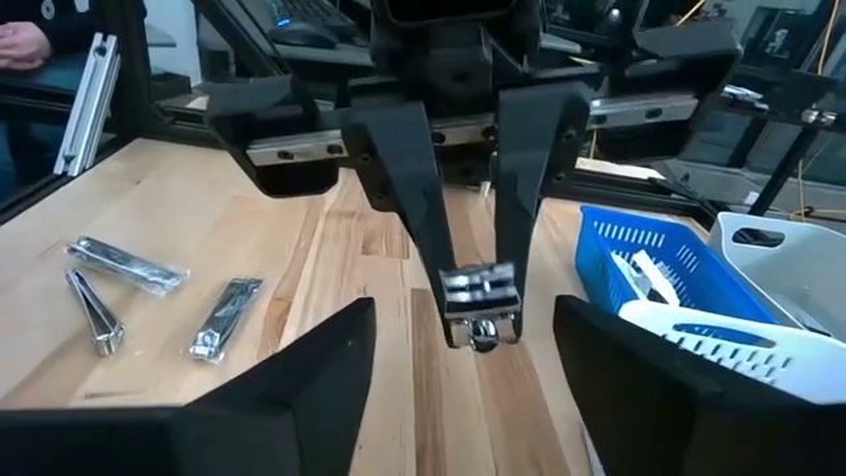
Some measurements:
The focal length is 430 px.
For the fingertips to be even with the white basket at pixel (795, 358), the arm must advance 113 millimeters.
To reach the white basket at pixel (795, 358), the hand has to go right.
